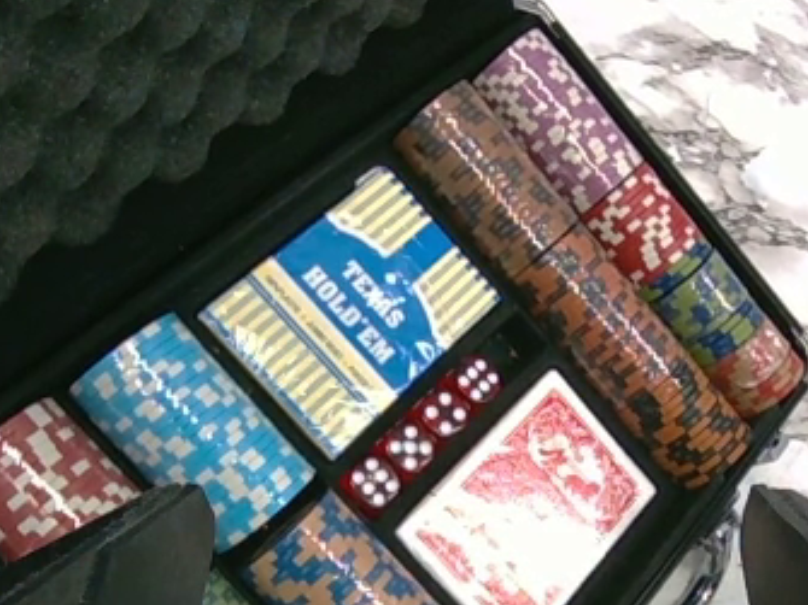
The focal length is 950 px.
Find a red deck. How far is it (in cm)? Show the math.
Location: (531, 509)
Edge pixels: (469, 451), (590, 572)
Size in the image = √((590 - 469)² + (572 - 451)²) = 171 px
Actual size ≈ 6.5 cm
Depth = focal length · actual size / size in the image = 950 · 6.5 / 171 = 36.1 cm
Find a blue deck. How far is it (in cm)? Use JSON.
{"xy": [353, 312], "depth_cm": 32.9}
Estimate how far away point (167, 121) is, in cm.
27.1
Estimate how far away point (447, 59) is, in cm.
35.6
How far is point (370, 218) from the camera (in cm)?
33.9
